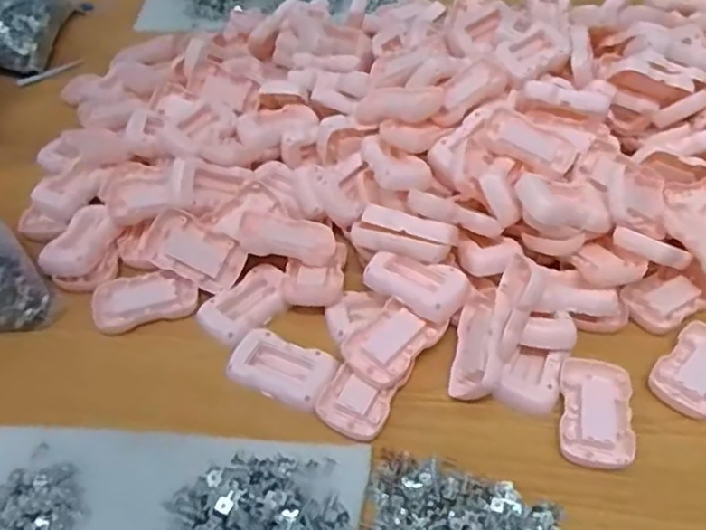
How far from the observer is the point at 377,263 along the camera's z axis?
0.580 meters

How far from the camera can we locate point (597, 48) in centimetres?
75.6

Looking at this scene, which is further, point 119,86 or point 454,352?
point 119,86

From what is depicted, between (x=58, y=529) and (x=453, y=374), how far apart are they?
0.310 meters

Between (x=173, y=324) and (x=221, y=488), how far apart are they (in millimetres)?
194

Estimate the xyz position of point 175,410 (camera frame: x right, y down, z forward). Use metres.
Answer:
(-0.157, 0.128, 0.607)

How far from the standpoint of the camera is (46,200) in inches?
28.33

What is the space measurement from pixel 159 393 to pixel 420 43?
46.5 centimetres

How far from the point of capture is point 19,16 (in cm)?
96.6

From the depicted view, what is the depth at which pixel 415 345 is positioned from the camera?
546 millimetres

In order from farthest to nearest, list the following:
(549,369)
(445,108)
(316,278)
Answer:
(445,108) → (316,278) → (549,369)

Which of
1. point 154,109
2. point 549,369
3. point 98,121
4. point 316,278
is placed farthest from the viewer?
point 98,121

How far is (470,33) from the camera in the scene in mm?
746

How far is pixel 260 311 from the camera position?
0.605 m

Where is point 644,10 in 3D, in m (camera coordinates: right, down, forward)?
(0.353, -0.308, 0.756)

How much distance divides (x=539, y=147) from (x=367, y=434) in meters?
0.317

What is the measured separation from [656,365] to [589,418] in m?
0.084

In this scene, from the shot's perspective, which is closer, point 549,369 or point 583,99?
point 549,369

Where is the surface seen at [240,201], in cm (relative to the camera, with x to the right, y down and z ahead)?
(-11.0, -6.5, 65.4)

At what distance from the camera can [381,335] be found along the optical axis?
0.553 meters

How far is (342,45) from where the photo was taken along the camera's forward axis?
2.565ft

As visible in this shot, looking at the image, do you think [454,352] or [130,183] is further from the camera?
[130,183]

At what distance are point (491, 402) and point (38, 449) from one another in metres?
0.352
